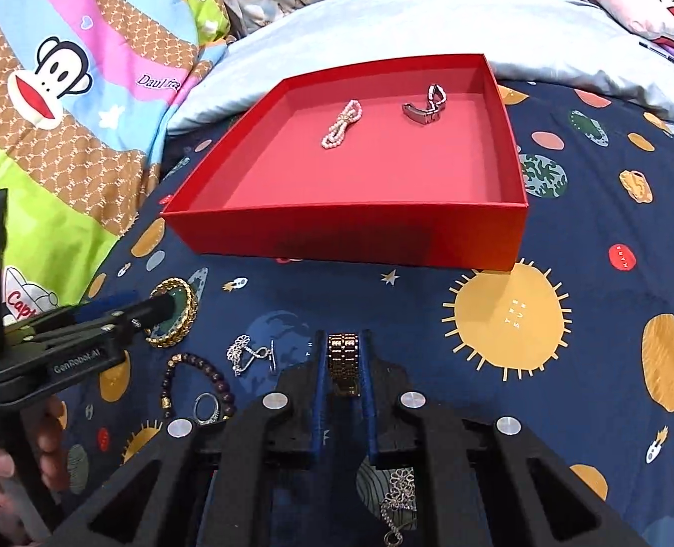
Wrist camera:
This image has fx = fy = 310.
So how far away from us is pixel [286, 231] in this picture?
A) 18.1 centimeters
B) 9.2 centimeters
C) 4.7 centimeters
A
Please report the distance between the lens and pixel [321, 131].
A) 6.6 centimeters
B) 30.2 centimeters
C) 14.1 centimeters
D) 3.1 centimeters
B
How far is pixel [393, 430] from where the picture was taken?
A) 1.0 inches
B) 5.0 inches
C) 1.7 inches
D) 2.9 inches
D
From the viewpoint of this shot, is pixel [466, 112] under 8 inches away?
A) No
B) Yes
A
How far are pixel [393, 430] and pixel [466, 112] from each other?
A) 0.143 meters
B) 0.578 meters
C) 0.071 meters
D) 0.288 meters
D
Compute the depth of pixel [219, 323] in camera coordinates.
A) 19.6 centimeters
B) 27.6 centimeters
A
